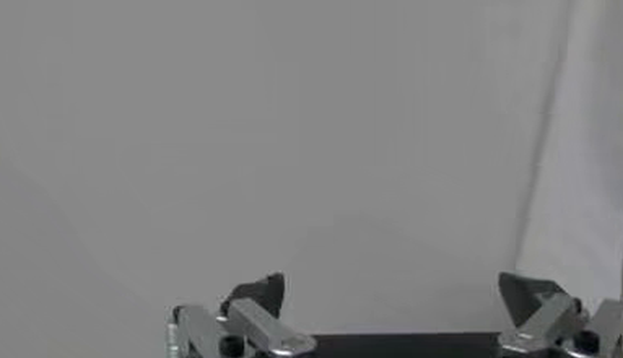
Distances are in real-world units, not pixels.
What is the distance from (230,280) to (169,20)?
1.161 ft

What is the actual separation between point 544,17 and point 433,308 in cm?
41.8

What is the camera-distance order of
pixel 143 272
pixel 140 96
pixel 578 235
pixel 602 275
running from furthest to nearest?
pixel 143 272
pixel 140 96
pixel 578 235
pixel 602 275

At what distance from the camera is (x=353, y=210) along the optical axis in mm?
720

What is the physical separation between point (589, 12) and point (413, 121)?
0.250 metres

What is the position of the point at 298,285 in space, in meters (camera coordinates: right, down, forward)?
(-0.016, 0.147, 0.756)

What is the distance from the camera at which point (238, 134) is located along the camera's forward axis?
0.705 meters

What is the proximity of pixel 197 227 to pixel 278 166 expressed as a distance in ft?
0.461

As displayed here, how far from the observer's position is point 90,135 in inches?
28.41

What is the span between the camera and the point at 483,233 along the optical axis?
2.343 ft

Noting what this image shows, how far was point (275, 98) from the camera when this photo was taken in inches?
27.11

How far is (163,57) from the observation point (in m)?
0.687

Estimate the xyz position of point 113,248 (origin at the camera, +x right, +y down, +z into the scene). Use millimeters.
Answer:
(-268, 93, 762)

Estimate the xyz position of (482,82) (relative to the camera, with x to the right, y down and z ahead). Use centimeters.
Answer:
(21.9, -12.4, 66.1)

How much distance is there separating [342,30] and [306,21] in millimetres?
45

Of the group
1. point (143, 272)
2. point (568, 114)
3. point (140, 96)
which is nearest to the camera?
point (568, 114)

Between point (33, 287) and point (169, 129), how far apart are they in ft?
0.996

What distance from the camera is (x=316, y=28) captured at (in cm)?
66.1

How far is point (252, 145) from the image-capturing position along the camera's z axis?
708mm

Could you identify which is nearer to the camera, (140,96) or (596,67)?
(596,67)

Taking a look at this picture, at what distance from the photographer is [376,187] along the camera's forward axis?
2.327 ft

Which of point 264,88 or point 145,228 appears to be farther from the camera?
point 145,228

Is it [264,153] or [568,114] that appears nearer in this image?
[568,114]
